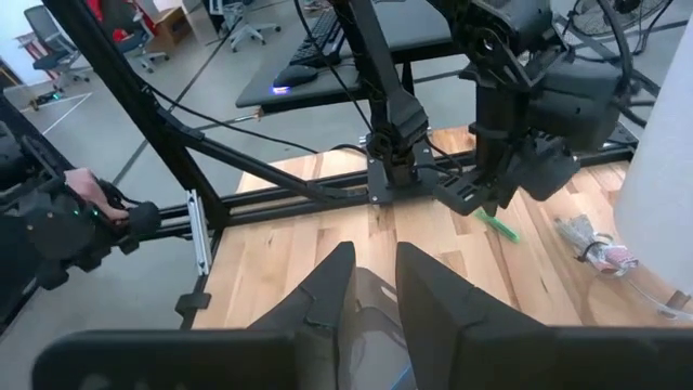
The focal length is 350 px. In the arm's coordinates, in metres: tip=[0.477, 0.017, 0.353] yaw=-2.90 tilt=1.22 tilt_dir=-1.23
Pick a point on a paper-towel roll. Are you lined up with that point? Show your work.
Paper-towel roll: at (653, 211)
Going straight down, the gripper lands: below the picture
Error right in the picture ≈ 0.189 m
Error up in the picture ≈ 0.116 m
Picture right, in the arm's axes = (cos(yaw), sin(yaw)) = (cos(-2.90), sin(-2.90)) = (-0.971, -0.239)
Picture up, in the arm's axes = (-sin(yaw), cos(yaw)) = (0.239, -0.971)
Move = error right × picture right + error up × picture up = 0.189 × (-0.971, -0.239) + 0.116 × (0.239, -0.971) = (-0.156, -0.158) m
New position = tip + move = (0.477, 0.017) + (-0.156, -0.158) = (0.321, -0.141) m
Distance to move = √((-0.156)² + (-0.158)²) = 0.222 m
Lined up (within 0.02 m)? 0.222 ≥ 0.02, so no
